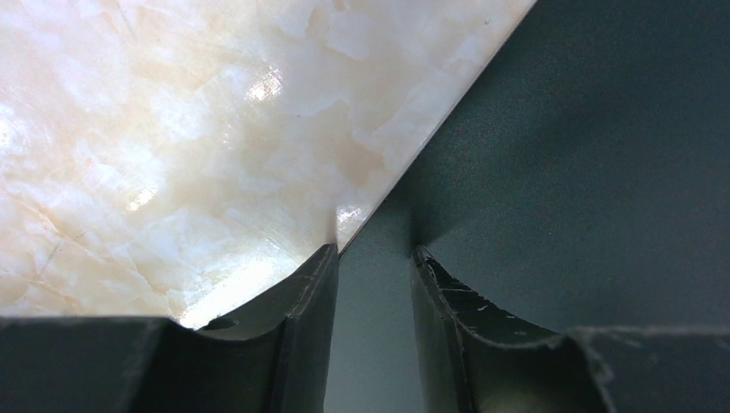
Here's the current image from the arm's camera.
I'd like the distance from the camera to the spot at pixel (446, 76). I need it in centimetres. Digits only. 11.5
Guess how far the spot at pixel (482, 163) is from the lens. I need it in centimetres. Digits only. 13.2
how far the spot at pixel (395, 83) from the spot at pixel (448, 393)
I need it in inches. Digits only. 3.4
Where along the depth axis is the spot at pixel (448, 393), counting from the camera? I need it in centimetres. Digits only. 6.8
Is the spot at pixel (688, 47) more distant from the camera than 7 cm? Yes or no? yes
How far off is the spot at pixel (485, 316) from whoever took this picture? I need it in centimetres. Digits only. 7.8
